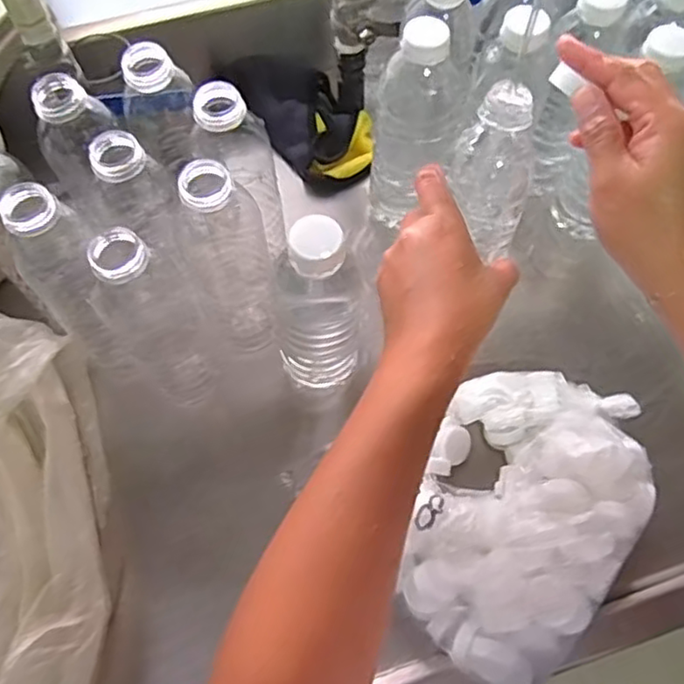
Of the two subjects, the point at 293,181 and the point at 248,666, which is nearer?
the point at 248,666

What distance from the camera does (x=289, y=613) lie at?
0.309 meters

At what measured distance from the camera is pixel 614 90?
13.73 inches

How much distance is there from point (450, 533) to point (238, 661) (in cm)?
19.2

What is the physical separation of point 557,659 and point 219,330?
13.96 inches

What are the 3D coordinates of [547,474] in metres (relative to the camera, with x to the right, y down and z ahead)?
(0.153, 0.099, 0.489)

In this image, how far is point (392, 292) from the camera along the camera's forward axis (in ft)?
1.347

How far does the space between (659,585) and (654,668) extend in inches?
18.43

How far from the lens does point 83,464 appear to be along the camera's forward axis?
1.691 feet

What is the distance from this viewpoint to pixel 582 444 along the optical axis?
46.1 cm

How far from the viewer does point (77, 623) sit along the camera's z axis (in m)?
0.450

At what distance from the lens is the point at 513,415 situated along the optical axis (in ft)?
1.652

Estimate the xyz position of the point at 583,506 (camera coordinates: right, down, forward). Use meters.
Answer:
(0.169, 0.115, 0.457)

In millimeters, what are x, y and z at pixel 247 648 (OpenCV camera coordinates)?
(-44, 143, 305)

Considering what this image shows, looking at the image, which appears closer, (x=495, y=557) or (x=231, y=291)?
(x=495, y=557)

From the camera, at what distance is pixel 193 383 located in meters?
0.547

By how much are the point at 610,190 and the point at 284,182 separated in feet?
1.196

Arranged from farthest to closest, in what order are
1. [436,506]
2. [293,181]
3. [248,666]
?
[293,181], [436,506], [248,666]

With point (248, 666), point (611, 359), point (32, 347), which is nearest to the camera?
point (248, 666)

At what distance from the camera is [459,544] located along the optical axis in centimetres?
45.0

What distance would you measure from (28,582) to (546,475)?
0.374 meters

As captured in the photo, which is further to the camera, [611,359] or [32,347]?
[611,359]

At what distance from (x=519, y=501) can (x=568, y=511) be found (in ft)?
0.110
